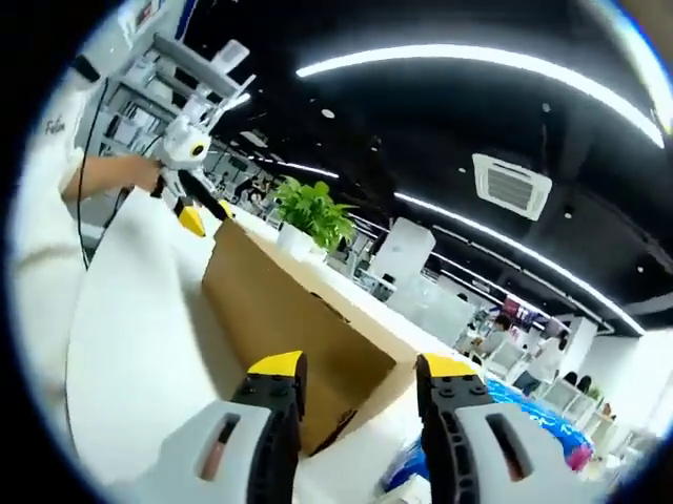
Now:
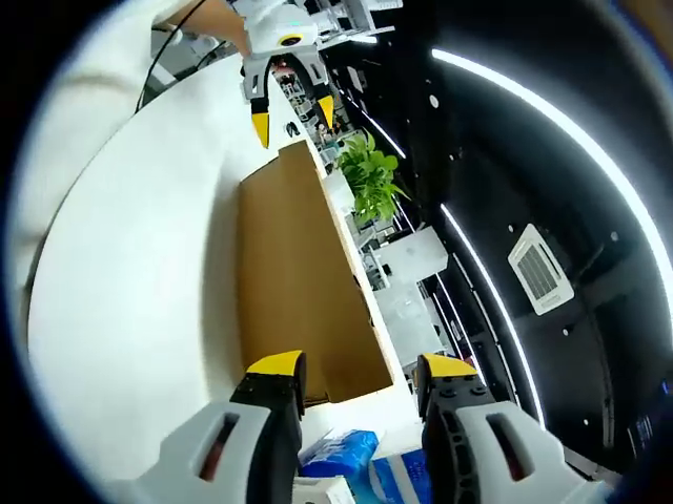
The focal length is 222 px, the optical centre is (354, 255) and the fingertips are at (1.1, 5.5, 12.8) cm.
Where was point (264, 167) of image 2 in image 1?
[212, 257]
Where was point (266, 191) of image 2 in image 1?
[224, 276]
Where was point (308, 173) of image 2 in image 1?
[244, 241]
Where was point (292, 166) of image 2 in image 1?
[232, 243]
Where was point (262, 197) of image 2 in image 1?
[223, 283]
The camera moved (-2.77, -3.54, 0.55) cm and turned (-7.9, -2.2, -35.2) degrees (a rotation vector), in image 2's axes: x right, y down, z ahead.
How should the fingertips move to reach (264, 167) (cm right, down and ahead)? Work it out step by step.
In image 1: (212, 257)
Lens distortion: too large to triangulate
Estimated depth ≈ 26.5 cm
Right of the camera ≈ -12.2 cm
Down from the camera ≈ -12.0 cm
Offset = (right, down, depth) - fingertips = (-12.2, -12.0, 26.5) - (1.1, 5.5, 12.8) = (-13.3, -17.5, 13.7) cm
Between the fingers? no
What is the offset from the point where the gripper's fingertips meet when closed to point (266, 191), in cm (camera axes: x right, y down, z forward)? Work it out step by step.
In image 1: (224, 276)
Lens distortion: too large to triangulate
Estimated depth ≈ 23.7 cm
Right of the camera ≈ -10.3 cm
Down from the camera ≈ -7.5 cm
Offset = (right, down, depth) - fingertips = (-10.3, -7.5, 23.7) - (1.1, 5.5, 12.8) = (-11.4, -13.0, 10.9) cm
Between the fingers? no
